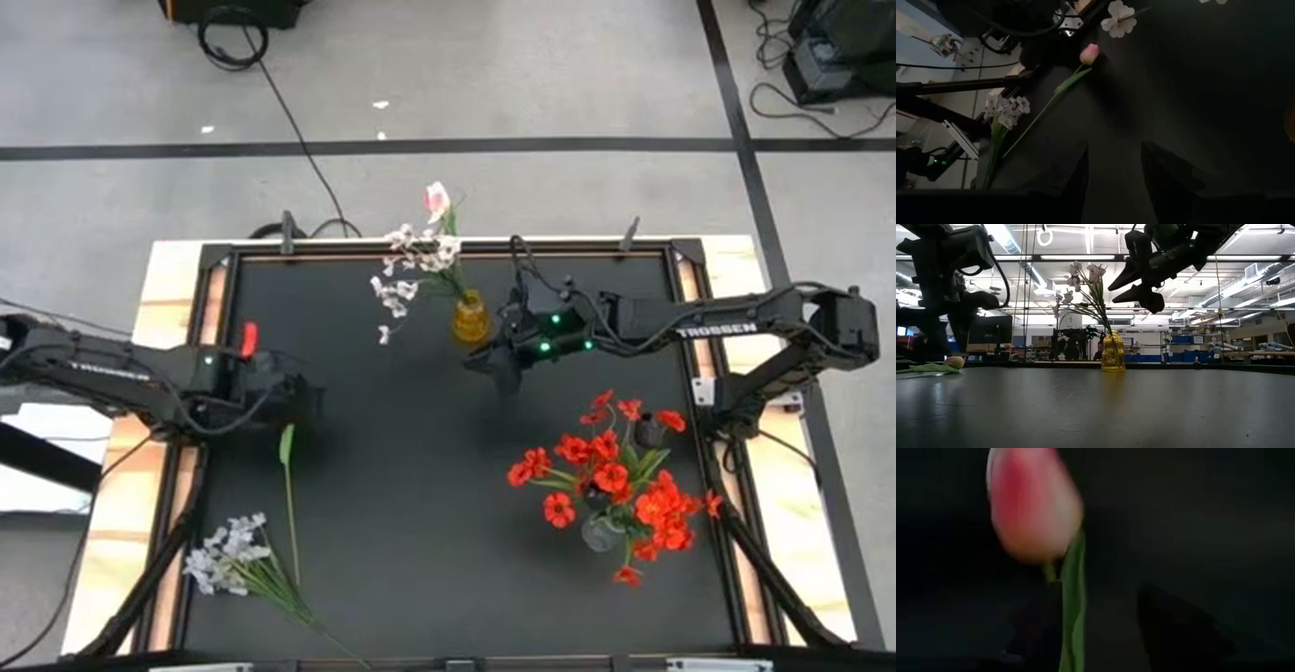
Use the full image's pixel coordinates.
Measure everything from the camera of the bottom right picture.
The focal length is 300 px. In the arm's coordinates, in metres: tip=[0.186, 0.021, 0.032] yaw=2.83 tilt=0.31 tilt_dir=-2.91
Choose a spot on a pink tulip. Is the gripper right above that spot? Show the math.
Pink tulip: at (1032, 497)
Where the gripper would land: (1074, 568)
Offset right in the image ~ -0.021 m
Offset up in the image ~ 0.034 m
Image right, in the arm's axes = (cos(yaw), sin(yaw)) = (cos(2.83), sin(2.83)) = (-0.952, 0.307)
Image up, in the arm's axes = (-sin(yaw), cos(yaw)) = (-0.307, -0.952)
Move = offset right * image right + offset up * image up = -0.021 * (-0.952, 0.307) + 0.034 * (-0.307, -0.952) = (0.010, -0.039) m
Goal = tip + move = (0.186, 0.021) + (0.010, -0.039) = (0.196, -0.018) m
Length of the move = sqrt(0.010**2 + (-0.039)**2) = 0.040 m
Lined up (within 0.02 m)? 0.040 >= 0.02, so no
